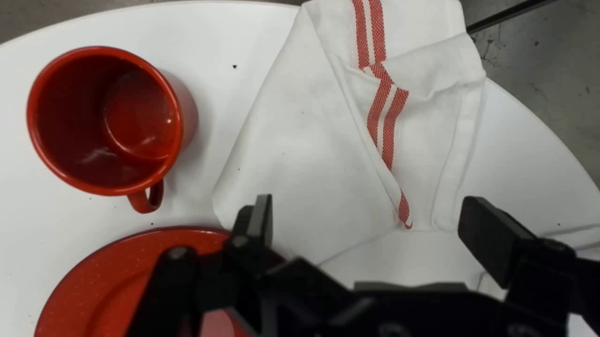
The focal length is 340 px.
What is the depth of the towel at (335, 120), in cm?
28.2
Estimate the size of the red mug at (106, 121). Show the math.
True size ≈ 9.3 cm
Edges: (76, 187), (138, 56)
Apparent size = √((138 - 76)² + (187 - 56)²) = 145 px
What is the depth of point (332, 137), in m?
0.282
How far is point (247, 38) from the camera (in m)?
0.287
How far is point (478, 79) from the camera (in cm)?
26.2
